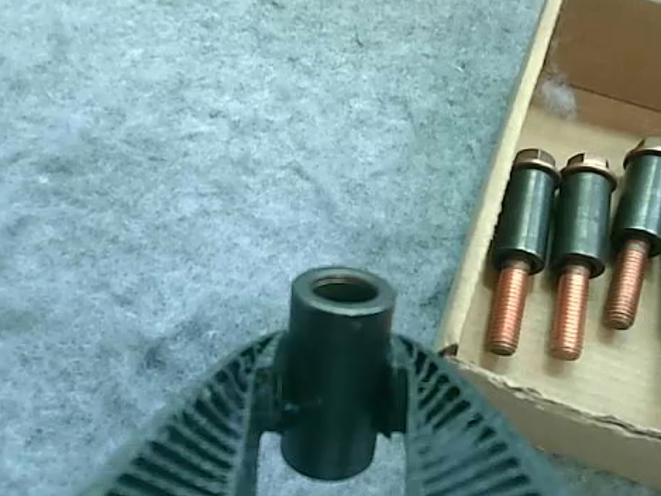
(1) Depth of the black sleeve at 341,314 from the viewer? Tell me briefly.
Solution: I'd estimate 10.9 cm.
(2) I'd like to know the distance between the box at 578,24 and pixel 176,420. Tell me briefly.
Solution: approx 20.8 cm
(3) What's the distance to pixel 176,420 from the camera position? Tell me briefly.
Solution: Roughly 9.7 cm.
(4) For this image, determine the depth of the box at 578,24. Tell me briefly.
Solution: I'd say 23.2 cm.
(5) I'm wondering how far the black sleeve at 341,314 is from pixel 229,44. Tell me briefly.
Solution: Looks like 18.9 cm.
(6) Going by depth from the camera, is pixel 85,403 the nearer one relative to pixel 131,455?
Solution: no
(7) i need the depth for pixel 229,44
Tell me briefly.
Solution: 26.6 cm from the camera.
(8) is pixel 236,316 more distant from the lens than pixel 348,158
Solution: no
